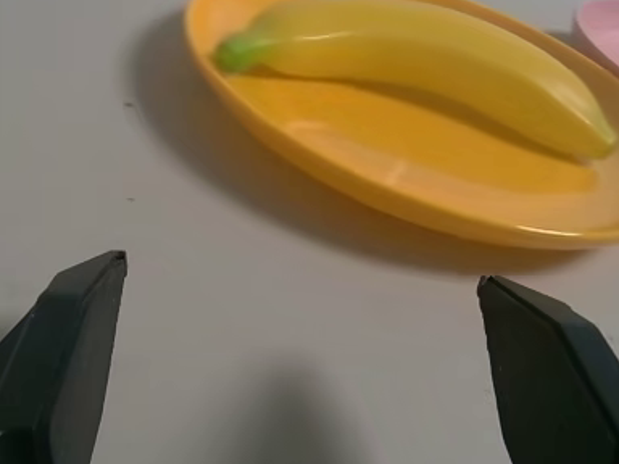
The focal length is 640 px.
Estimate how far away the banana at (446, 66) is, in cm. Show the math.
True span ~ 13.6 cm
Edges: (255, 19), (596, 103)
Apparent span = sqrt((596 - 255)**2 + (103 - 19)**2) = 351 px
Depth = focal length * true span / apparent span = 640 * 13.6 / 351 = 24.8 cm
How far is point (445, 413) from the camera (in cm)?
15.5
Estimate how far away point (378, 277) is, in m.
0.187
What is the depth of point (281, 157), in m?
0.222
